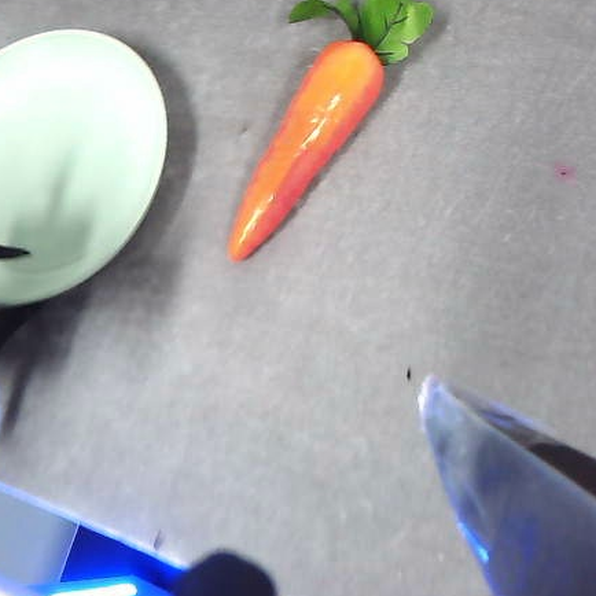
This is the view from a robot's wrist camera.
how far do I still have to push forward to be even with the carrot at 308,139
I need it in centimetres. Approx. 23.5 cm.
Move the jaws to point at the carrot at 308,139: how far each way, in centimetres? About 5.3 cm right and 1.7 cm up.
